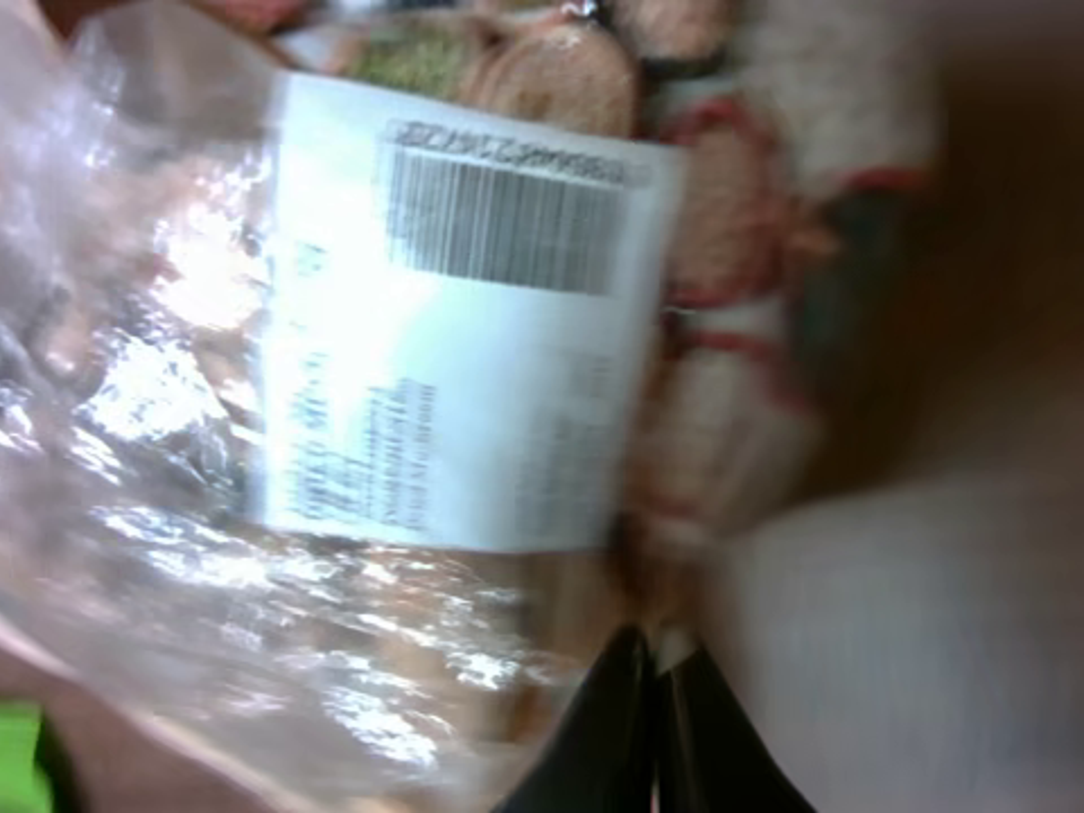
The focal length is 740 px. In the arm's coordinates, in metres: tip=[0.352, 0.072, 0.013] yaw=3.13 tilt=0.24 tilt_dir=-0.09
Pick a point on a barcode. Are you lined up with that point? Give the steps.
Barcode: pixel (491, 224)
Spot straight below the gripper: (680, 588)
Error right in the picture ≈ -0.020 m
Error up in the picture ≈ 0.055 m
Picture right, in the arm's axes = (cos(yaw), sin(yaw)) = (cos(3.13), sin(3.13)) = (-1.000, 0.012)
Picture up, in the arm's axes = (-sin(yaw), cos(yaw)) = (-0.012, -1.000)
Move = error right × picture right + error up × picture up = -0.020 × (-1.000, 0.012) + 0.055 × (-0.012, -1.000) = (0.019, -0.055) m
Target = tip + move = (0.352, 0.072) + (0.019, -0.055) = (0.371, 0.017) m
Length of the move = √(0.019² + (-0.055)²) = 0.058 m
Lined up (within 0.02 m)? 0.058 ≥ 0.02, so no
